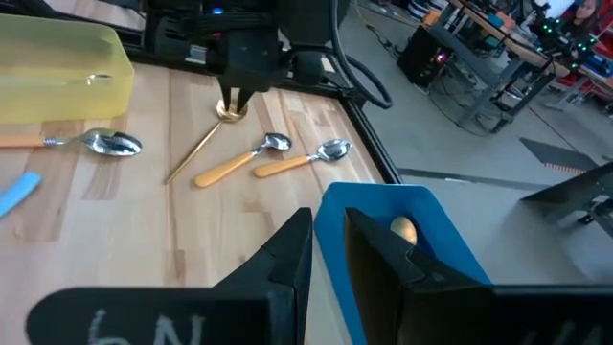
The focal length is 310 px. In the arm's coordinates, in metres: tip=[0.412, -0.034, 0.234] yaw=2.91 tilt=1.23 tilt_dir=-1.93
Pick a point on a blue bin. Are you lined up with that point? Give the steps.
Blue bin: pixel (386, 201)
Spot straight below the gripper: below the picture
Gap right in the picture ~ 0.191 m
Gap up in the picture ~ 0.246 m
Picture right, in the arm's axes = (cos(yaw), sin(yaw)) = (cos(2.91), sin(2.91)) = (-0.973, 0.230)
Picture up, in the arm's axes = (-sin(yaw), cos(yaw)) = (-0.230, -0.973)
Move = gap right * picture right + gap up * picture up = 0.191 * (-0.973, 0.230) + 0.246 * (-0.230, -0.973) = (-0.242, -0.195) m
Target = tip + move = (0.412, -0.034) + (-0.242, -0.195) = (0.170, -0.229) m
Distance to move = sqrt((-0.242)**2 + (-0.195)**2) = 0.311 m
Lined up (within 0.02 m)? 0.311 >= 0.02, so no
